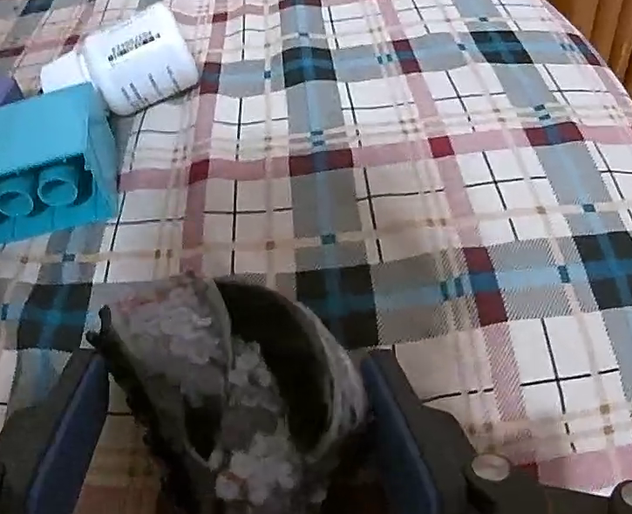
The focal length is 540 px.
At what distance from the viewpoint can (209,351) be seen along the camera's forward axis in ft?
0.351

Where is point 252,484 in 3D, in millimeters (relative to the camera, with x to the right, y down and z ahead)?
(-10, 41, 90)

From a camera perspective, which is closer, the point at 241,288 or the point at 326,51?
the point at 241,288

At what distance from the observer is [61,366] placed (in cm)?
13.4

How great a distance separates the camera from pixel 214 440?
0.097 metres

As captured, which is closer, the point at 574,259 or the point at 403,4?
the point at 574,259

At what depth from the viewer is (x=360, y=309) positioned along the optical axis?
0.138m

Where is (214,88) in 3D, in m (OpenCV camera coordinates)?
(-0.039, -0.067, 0.202)

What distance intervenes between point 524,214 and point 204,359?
3.97 inches

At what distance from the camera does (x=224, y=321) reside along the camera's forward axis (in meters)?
0.110

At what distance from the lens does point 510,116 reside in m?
0.176

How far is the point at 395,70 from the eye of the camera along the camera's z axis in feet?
0.648

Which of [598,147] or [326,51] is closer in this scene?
[598,147]

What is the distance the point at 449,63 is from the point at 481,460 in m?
0.160

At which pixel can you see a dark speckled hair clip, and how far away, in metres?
(250, 424), 0.097 metres

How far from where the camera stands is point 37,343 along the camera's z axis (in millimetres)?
139

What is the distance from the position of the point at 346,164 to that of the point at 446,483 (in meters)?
0.114

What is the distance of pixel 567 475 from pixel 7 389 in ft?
0.481
